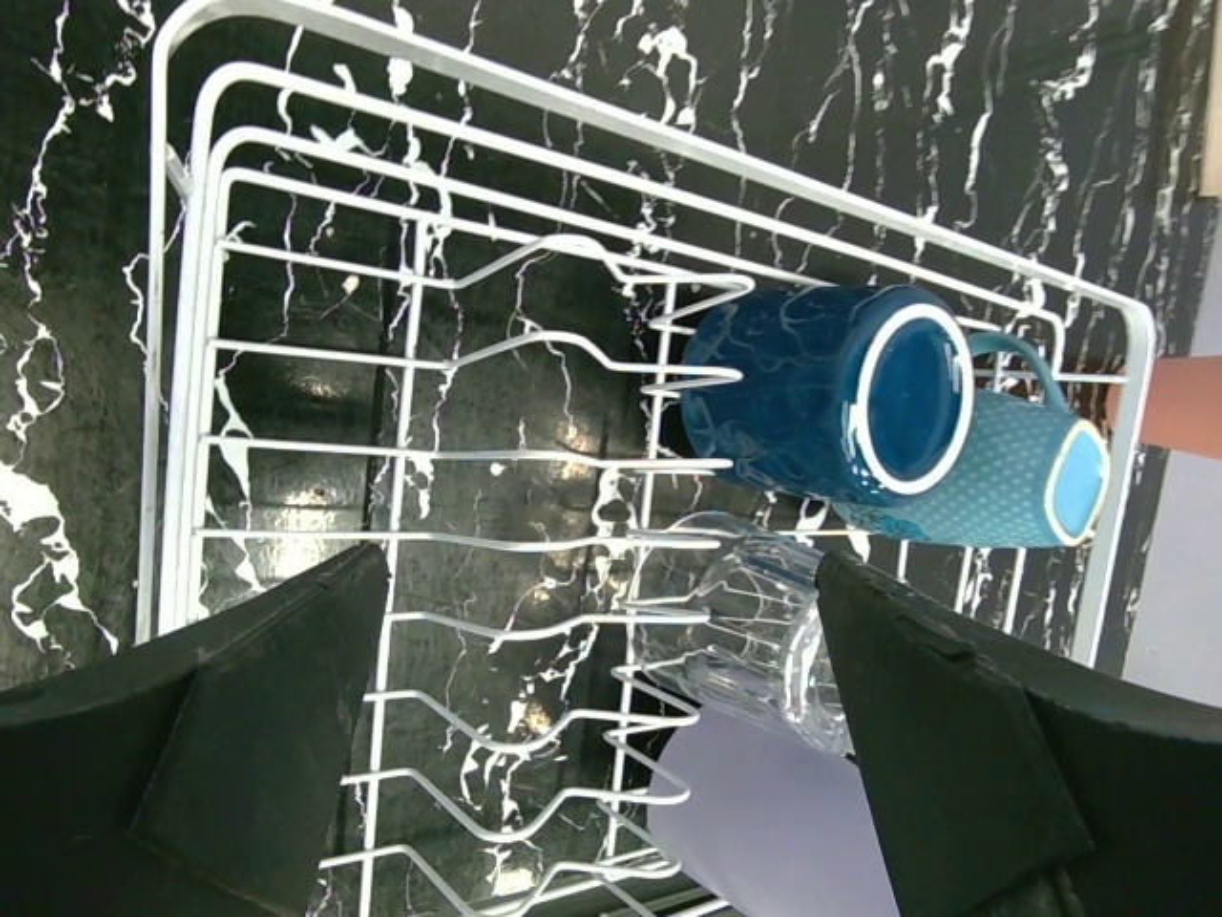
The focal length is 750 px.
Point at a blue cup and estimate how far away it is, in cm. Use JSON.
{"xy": [850, 402], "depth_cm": 25.6}
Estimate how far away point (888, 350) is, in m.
0.261
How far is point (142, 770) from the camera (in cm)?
6.8
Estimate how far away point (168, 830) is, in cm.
7.3
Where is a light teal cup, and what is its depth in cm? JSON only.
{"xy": [1024, 486], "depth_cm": 30.6}
